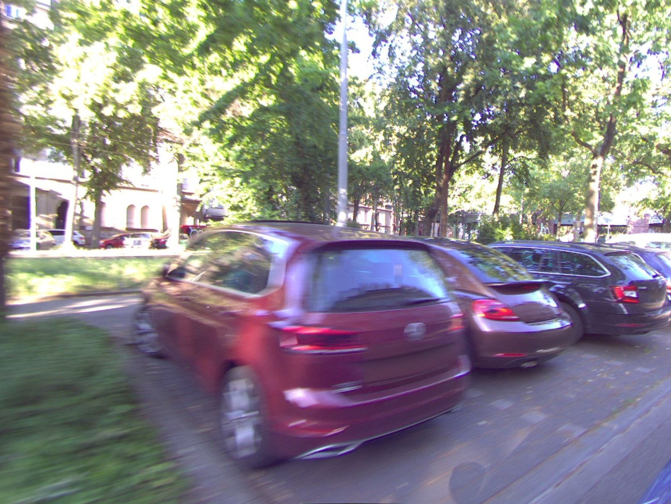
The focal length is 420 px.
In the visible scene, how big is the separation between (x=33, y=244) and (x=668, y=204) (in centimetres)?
5892

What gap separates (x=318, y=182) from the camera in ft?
54.6

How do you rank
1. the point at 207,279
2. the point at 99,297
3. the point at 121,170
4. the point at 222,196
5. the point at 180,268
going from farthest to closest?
the point at 121,170
the point at 222,196
the point at 99,297
the point at 180,268
the point at 207,279

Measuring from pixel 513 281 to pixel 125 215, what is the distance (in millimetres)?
40982

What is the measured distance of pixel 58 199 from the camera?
3490 centimetres

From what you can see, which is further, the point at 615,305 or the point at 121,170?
the point at 121,170

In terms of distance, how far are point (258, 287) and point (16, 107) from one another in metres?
2.74

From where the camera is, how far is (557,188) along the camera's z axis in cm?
2866

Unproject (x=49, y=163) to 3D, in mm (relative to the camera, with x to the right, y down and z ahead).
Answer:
(-19129, -5723, 28740)

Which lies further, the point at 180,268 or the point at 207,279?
the point at 180,268

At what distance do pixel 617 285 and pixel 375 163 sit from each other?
17778mm

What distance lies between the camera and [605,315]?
5576mm

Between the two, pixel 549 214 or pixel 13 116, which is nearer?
pixel 13 116

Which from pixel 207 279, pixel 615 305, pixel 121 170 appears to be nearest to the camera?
pixel 207 279

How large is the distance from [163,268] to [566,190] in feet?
101

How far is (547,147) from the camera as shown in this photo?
51.4ft

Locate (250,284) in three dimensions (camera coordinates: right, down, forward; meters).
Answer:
(-0.60, 0.22, 2.94)

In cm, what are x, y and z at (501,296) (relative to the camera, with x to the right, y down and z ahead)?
(175, 45, 431)

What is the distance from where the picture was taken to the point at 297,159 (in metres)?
13.1

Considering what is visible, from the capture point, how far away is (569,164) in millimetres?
29538

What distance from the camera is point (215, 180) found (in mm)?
16921

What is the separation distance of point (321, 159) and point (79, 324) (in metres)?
9.41

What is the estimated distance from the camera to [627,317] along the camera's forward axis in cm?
539
